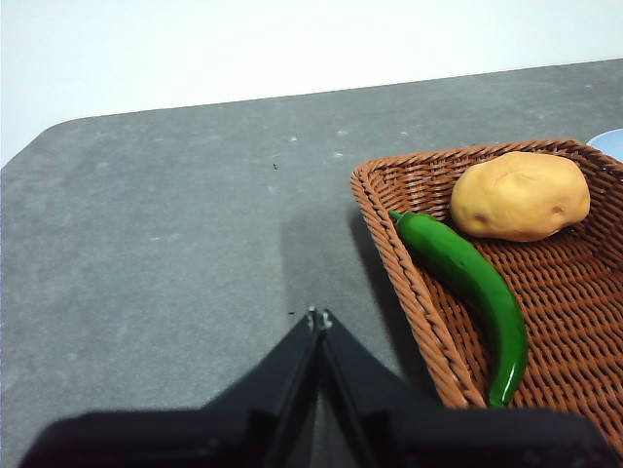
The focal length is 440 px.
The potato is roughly 6.4 cm across.
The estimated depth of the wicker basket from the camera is 29.9 cm.
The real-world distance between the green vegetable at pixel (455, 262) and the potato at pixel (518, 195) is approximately 7.0 cm.
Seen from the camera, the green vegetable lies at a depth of 27.6 cm.
